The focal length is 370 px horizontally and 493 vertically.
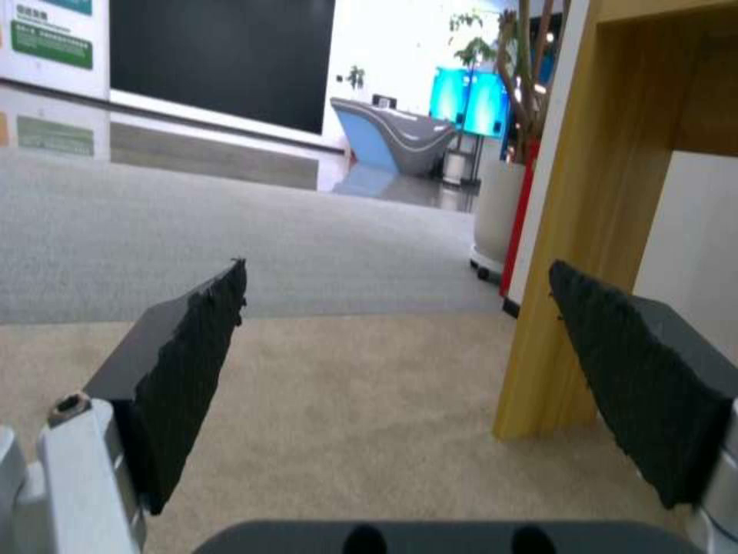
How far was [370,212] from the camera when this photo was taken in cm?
300.3

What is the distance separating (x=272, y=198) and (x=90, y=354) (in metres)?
1.967

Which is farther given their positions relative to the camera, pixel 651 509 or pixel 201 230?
pixel 201 230

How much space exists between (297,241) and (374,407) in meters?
1.169

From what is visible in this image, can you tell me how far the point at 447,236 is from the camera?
2776 mm

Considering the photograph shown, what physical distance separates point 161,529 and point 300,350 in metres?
0.515

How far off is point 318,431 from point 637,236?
0.808 meters

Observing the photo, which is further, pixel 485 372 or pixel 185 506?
pixel 485 372

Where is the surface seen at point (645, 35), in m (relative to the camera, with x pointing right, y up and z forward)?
(0.530, 0.349, 0.723)

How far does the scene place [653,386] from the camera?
0.086m

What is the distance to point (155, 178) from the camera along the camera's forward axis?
8.178ft

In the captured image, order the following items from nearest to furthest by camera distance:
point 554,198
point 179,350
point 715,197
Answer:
point 179,350
point 554,198
point 715,197

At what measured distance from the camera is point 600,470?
0.842m

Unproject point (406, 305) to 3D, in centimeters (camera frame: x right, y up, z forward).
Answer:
(13.5, -8.5, 146.1)

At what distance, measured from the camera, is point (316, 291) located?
1.401 meters

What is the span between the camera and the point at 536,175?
57.95 inches

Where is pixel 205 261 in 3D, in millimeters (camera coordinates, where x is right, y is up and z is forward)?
(-630, 40, 1420)

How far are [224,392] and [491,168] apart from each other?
158.9cm

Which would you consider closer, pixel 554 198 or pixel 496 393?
pixel 554 198

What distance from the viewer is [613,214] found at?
32.46 inches

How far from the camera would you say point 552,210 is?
75.0cm

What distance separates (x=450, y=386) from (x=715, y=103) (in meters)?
0.765

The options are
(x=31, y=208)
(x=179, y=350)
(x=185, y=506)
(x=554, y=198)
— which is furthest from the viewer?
(x=31, y=208)
